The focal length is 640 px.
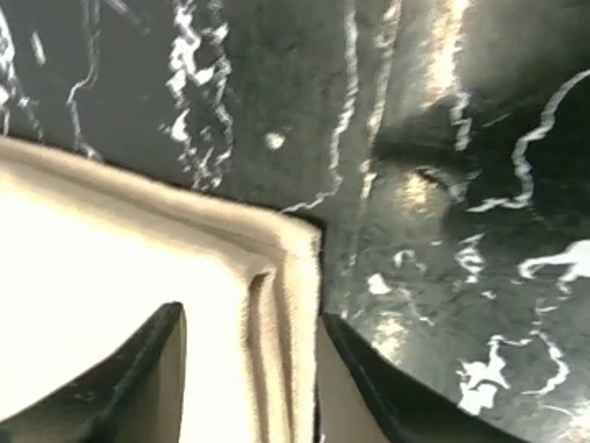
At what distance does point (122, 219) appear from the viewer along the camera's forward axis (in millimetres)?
216

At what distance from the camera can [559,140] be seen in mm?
134

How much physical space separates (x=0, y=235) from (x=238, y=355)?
13.7 centimetres

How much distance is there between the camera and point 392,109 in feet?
0.500

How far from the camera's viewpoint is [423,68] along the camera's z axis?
0.144 meters

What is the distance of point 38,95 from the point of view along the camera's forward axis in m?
0.233

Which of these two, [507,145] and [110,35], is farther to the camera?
[110,35]

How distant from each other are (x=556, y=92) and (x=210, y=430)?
0.175m

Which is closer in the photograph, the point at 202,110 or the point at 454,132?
the point at 454,132

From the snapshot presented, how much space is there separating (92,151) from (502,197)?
0.147 meters

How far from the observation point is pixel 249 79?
0.173 m

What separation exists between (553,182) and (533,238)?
1.5 cm

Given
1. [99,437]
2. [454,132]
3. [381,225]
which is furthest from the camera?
[381,225]

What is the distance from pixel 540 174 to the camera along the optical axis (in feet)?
0.458

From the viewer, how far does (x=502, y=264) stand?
154 mm

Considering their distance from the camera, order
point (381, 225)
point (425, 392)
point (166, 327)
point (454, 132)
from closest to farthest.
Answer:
point (425, 392) → point (166, 327) → point (454, 132) → point (381, 225)

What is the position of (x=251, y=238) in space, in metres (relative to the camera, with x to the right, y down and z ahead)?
(-0.013, 0.005, 0.192)

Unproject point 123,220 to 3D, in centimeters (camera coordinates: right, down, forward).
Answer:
(-5.8, 0.0, 21.5)

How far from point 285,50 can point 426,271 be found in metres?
0.067

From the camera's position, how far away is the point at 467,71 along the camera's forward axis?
0.138 meters

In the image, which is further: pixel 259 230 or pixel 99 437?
pixel 259 230

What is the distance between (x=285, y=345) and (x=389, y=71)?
0.314 feet

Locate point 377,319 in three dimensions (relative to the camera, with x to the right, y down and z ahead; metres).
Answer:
(0.023, 0.028, 0.186)
